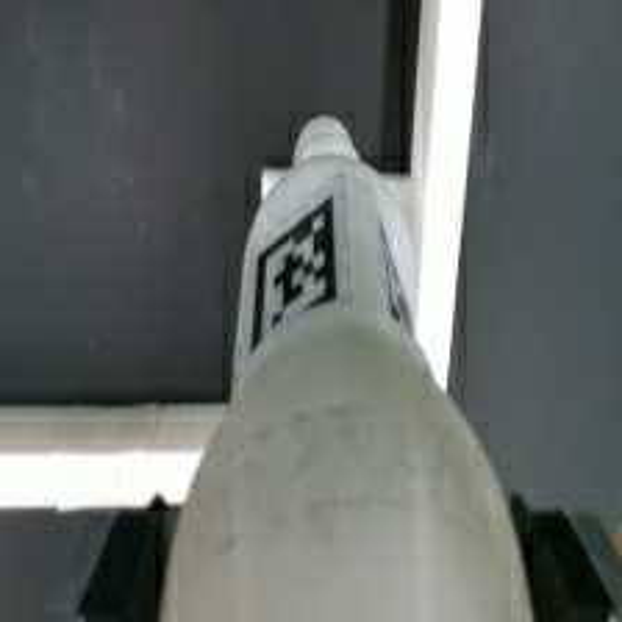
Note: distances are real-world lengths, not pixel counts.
Question: Please compute the straight-line distance between the spot at x=481, y=93 and the spot at x=490, y=345.
Answer: 92 millimetres

Question: What distance separates the spot at x=481, y=93 from the camera?
Answer: 250 millimetres

Question: Tell me how far into the scene the spot at x=490, y=345 sits, measured from the camera.
Answer: 285 millimetres

Question: What is the distance between the camera and the spot at x=512, y=217?
Answer: 267 millimetres

Question: What's the range from the camera to the spot at x=48, y=70?
Answer: 231 millimetres

Question: Which would the camera see as farther away: the spot at x=212, y=212 or the spot at x=6, y=578?
Answer: the spot at x=6, y=578

